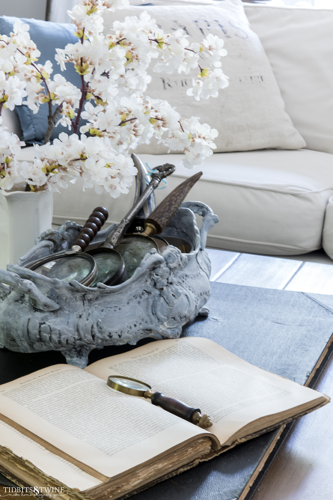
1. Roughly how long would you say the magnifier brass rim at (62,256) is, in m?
At full length, the magnifier brass rim at (62,256) measures close to 0.111m.
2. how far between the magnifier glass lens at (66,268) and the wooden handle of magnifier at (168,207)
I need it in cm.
The wooden handle of magnifier at (168,207) lies at a distance from the magnifier glass lens at (66,268) of about 24.7cm.
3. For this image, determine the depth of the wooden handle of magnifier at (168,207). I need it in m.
The range from the camera to the wooden handle of magnifier at (168,207) is 1.264m.
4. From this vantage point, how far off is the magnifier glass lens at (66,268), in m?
The range from the camera to the magnifier glass lens at (66,268) is 1.108m.
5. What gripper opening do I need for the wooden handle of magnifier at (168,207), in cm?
The physical width of the wooden handle of magnifier at (168,207) comes out to 3.0cm.
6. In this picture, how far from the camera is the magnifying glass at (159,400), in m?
The range from the camera to the magnifying glass at (159,400) is 0.986m.
